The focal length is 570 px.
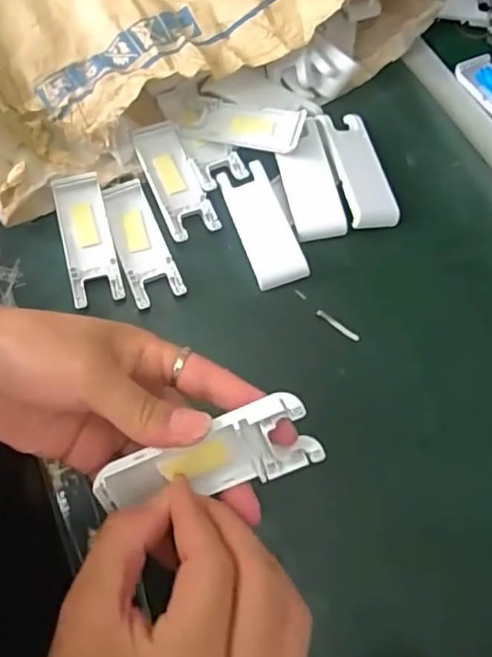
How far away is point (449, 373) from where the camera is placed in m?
0.45

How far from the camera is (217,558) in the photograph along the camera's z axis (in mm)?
258

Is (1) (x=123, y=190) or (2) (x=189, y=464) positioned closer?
(2) (x=189, y=464)

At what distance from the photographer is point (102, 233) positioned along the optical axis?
17.13 inches

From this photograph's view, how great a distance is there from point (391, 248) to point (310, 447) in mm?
219

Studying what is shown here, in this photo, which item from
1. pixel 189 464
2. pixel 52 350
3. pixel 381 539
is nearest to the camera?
pixel 52 350

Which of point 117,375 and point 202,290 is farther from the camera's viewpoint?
point 202,290

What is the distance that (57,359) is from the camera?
0.27 metres

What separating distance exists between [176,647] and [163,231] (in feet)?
0.93

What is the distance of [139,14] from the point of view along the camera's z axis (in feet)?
1.47

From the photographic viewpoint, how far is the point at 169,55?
0.44m

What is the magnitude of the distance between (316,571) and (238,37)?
397 millimetres

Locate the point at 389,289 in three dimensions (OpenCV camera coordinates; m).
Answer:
(0.101, -0.036, 0.456)

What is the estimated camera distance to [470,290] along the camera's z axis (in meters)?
0.46

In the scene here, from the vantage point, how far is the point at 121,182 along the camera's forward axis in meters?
0.45

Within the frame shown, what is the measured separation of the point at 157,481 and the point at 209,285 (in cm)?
18.5

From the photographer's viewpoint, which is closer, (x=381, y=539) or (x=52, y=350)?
(x=52, y=350)

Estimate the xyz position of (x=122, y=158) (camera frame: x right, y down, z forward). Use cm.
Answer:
(-10.5, -14.6, 45.7)

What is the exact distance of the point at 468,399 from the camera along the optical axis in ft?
1.46

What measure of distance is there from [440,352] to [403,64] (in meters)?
0.26

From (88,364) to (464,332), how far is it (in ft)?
0.95

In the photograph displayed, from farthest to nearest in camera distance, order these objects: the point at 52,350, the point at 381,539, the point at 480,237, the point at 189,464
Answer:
the point at 480,237
the point at 381,539
the point at 189,464
the point at 52,350

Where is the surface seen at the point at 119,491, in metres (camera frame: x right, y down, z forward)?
(-0.063, 0.073, 0.291)
